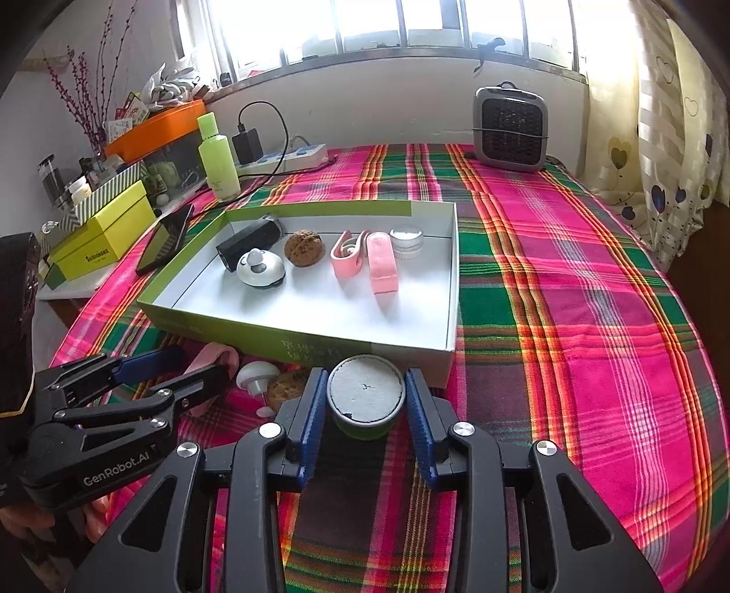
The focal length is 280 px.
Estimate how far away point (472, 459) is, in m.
0.07
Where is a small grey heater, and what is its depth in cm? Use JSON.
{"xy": [510, 118], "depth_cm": 29.5}
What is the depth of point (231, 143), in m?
0.58
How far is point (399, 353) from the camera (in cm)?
12.5
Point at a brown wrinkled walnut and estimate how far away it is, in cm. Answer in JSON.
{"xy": [302, 250], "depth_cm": 21.6}
